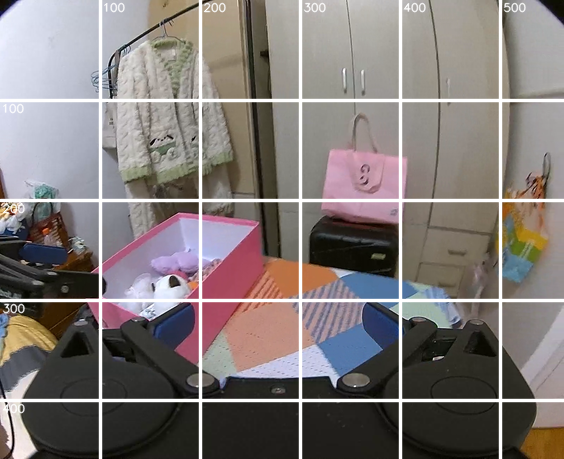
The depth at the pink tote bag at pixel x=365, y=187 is 0.934 m.
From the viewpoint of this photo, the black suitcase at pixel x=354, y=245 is 0.943 m away.
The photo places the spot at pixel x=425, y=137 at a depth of 0.859 m.
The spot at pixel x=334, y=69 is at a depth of 0.857 m.
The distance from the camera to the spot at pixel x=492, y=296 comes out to 0.840 m.
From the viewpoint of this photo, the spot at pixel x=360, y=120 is 0.926 m away.
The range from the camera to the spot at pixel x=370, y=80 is 0.833 m.
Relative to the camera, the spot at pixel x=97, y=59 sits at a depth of 0.973 m.
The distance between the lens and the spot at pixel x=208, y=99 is 1.042 m.
